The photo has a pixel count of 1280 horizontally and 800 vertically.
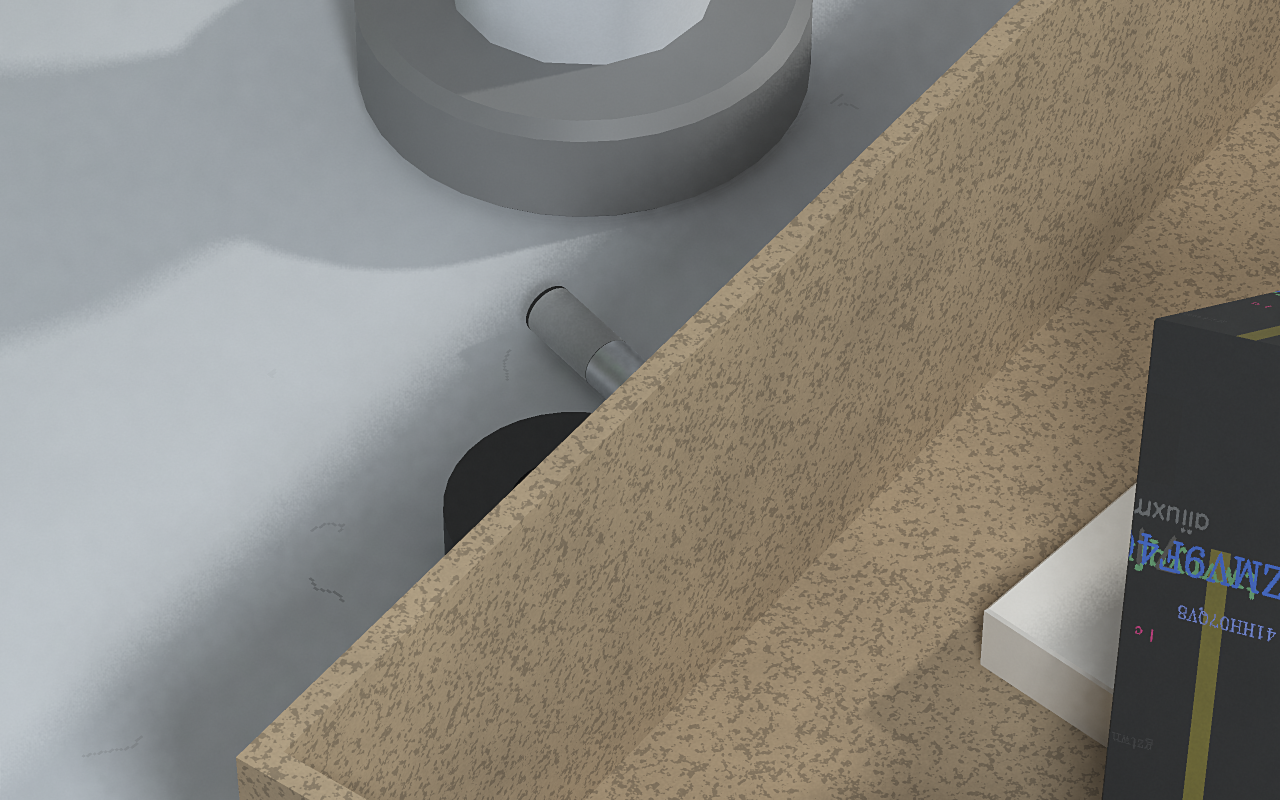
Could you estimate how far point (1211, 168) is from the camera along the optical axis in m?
1.399

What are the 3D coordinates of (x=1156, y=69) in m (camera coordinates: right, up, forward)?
(0.135, 0.086, 1.344)

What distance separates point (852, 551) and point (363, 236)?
0.175m

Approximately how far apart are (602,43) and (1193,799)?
1.065ft

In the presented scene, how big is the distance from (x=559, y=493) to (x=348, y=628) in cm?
14.4

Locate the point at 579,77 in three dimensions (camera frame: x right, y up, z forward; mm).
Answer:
(-16, 86, 1377)

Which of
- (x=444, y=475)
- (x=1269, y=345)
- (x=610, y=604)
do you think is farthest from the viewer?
(x=444, y=475)

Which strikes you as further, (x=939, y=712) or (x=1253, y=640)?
(x=939, y=712)

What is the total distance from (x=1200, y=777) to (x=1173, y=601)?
0.130 feet

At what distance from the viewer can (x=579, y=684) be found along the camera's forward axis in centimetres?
120.9

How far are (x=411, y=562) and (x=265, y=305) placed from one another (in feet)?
0.335

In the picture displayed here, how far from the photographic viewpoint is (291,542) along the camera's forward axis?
4.280ft

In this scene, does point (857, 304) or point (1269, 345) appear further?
point (857, 304)

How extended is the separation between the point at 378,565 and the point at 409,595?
0.561ft

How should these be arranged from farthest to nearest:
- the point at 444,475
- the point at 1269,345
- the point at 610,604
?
the point at 444,475, the point at 610,604, the point at 1269,345

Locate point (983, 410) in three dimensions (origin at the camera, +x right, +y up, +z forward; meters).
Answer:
(0.089, -0.003, 1.334)

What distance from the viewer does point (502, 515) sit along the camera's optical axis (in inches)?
45.11

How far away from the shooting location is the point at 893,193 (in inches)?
48.72

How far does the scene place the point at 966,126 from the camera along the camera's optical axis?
1.257 m

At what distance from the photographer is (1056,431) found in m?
1.328

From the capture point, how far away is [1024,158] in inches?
51.03

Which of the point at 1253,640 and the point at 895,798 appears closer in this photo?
the point at 1253,640

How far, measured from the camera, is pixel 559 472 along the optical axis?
45.48 inches
